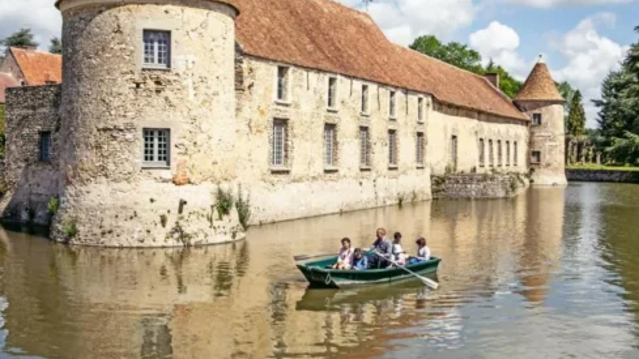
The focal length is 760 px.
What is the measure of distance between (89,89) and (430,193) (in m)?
22.8

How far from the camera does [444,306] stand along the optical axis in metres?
13.8

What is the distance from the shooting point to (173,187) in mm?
20307

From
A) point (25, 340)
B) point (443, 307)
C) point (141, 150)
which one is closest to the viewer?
point (25, 340)

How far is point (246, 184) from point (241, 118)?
7.04 feet

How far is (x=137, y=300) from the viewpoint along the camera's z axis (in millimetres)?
13964

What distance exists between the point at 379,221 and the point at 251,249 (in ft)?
28.4

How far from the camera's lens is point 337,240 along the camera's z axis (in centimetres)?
2204

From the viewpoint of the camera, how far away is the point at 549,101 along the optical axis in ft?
189

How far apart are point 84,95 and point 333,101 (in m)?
11.5

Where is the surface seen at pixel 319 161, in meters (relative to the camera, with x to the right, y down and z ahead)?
(0.00, -0.69, 28.64)

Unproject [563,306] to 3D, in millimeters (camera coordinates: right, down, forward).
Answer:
(4451, 2308, 13878)

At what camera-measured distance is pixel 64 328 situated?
11.9 meters

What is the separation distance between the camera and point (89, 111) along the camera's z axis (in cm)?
2054

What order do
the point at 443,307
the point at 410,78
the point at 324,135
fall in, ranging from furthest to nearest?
the point at 410,78 > the point at 324,135 > the point at 443,307

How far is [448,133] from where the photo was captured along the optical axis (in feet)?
142

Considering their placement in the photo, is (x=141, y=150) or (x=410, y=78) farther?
(x=410, y=78)

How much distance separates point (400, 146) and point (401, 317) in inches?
913

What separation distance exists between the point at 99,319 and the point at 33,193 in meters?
14.2

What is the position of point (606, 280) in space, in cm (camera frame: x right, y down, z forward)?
(621, 217, 1644)

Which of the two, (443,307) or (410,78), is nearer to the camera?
(443,307)

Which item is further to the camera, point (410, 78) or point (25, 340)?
point (410, 78)

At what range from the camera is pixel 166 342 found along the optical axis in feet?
36.7
